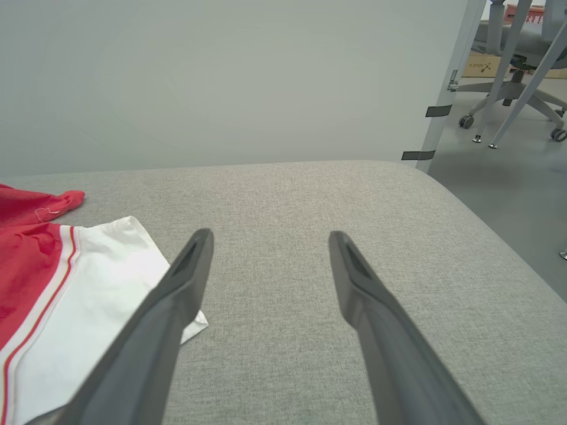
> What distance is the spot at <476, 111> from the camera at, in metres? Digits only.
1.588
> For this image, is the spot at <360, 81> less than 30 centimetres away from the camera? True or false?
False.
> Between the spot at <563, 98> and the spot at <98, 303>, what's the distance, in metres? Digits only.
2.576
